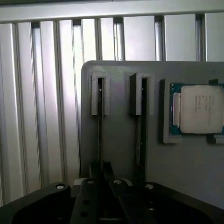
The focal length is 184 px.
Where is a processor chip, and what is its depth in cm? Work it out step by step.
Pixel: (201, 109)
Opposite edges: (200, 133), (203, 85)
Span in the image = sqrt((203 - 200)**2 + (133 - 85)**2) = 48 px
Actual span ~ 4.3 cm
Distance from the camera = focal length * actual span / span in the image = 184 * 4.3 / 48 = 16.5 cm
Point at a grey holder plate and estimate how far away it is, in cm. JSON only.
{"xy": [123, 154], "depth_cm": 17.6}
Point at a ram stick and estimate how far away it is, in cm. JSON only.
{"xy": [100, 136], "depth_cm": 17.3}
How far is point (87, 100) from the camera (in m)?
0.17
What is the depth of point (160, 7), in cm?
17.6
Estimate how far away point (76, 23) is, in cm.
18.0
